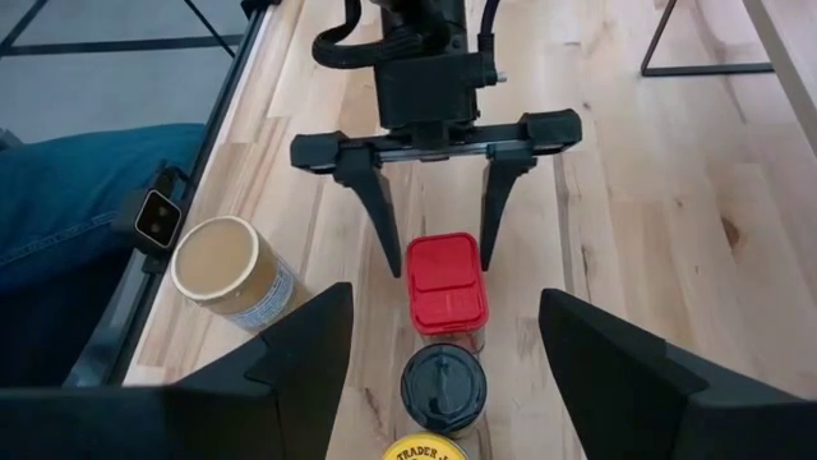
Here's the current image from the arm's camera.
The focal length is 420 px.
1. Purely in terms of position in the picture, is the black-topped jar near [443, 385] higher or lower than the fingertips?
The black-topped jar near [443, 385] is lower in the picture.
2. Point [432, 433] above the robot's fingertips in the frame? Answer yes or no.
No.
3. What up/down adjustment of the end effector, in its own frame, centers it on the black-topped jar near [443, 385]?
It's 9.2 cm down in the gripper's frame.
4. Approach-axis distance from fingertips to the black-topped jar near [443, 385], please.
Roughly 7.5 cm ahead of the tips.
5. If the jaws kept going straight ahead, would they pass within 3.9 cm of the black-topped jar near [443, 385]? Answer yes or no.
no
